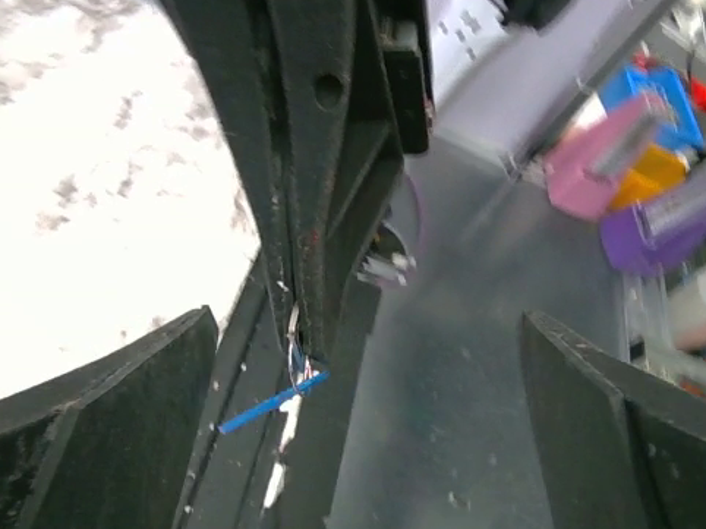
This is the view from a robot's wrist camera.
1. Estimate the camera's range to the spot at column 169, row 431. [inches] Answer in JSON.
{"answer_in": 5}
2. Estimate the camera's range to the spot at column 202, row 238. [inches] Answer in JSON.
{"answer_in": 25}
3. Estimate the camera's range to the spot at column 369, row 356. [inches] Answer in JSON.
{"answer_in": 25}
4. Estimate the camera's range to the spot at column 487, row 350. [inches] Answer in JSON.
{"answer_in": 28}
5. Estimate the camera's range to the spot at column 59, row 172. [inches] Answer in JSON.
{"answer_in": 24}
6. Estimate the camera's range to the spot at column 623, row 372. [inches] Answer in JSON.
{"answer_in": 4}
